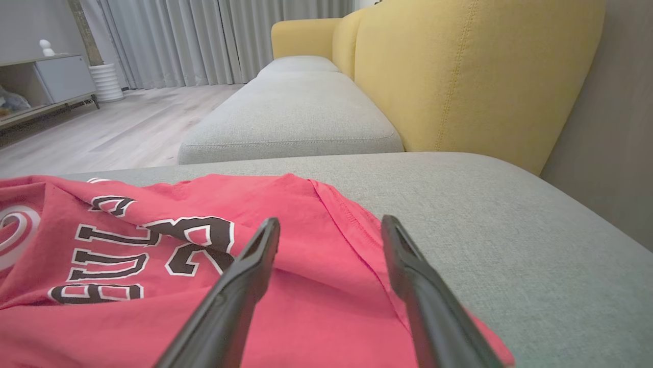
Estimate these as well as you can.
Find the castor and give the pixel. I can't spot any castor.
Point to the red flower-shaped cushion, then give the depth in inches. No red flower-shaped cushion in view, so I can't say.
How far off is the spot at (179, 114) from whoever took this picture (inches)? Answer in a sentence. That's 80.2 inches.
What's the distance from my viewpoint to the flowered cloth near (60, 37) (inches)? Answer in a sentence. This image doesn't seem to have a flowered cloth in it.
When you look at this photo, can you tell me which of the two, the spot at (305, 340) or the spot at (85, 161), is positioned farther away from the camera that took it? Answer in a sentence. It's the spot at (85, 161).
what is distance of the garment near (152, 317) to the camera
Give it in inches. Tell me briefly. Approximately 5.9 inches.
